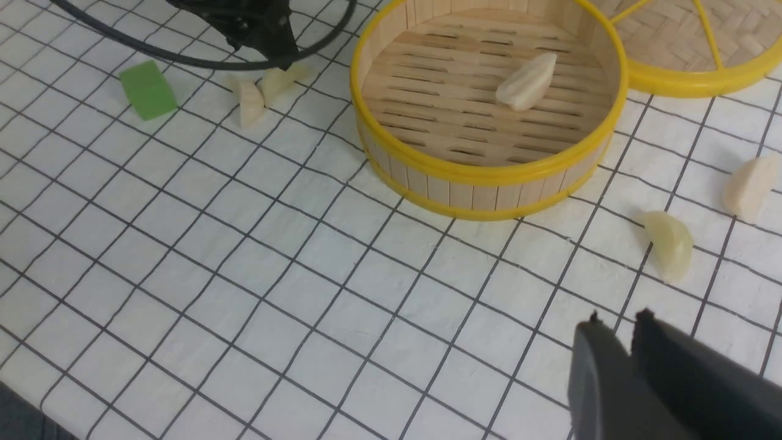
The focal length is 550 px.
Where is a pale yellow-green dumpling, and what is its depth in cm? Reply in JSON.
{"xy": [666, 230], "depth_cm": 41.9}
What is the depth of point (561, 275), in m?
0.427
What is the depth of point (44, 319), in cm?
44.3
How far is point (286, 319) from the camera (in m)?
0.426
